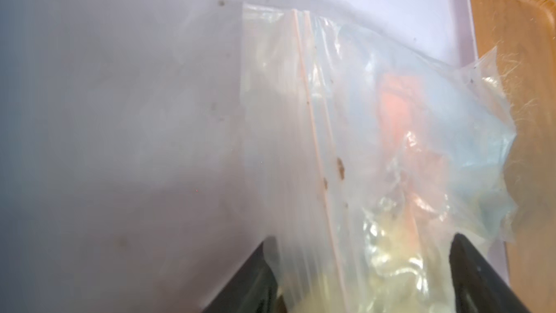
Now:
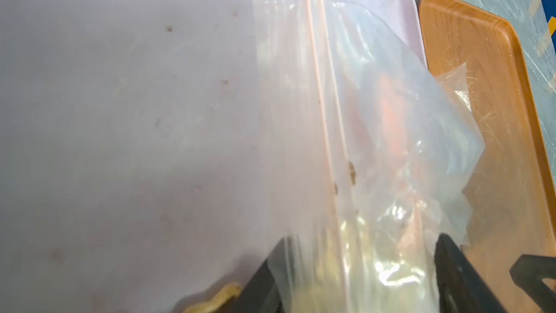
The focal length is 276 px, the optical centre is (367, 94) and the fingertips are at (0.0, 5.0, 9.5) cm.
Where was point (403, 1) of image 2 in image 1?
out of view
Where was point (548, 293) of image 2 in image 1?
out of view
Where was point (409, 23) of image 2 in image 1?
[458, 0]
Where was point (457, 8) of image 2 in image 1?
out of view
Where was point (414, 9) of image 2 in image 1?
out of view
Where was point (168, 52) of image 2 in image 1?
[221, 29]
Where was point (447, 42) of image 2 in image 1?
[493, 22]
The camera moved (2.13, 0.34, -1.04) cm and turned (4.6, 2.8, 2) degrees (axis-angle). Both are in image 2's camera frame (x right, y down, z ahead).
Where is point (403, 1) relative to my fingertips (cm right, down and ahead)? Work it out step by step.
Same point in image 1: out of view, so can't triangulate
Estimated depth ≈ 22.2 cm
Right of the camera ≈ 2.9 cm
Down from the camera ≈ -7.0 cm
Offset = (right, down, depth) - fingertips = (2.9, -7.0, 22.2) - (0.0, 5.0, 9.5) = (2.9, -12.0, 12.7) cm
Between the fingers? no
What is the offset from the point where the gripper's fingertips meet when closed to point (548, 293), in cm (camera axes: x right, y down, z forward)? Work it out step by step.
Same point in image 1: out of view, so can't triangulate
Estimated depth ≈ 15.4 cm
Right of the camera ≈ 10.2 cm
Down from the camera ≈ 10.4 cm
Offset = (right, down, depth) - fingertips = (10.2, 10.4, 15.4) - (0.0, 5.0, 9.5) = (10.2, 5.4, 5.9) cm
Between the fingers? no
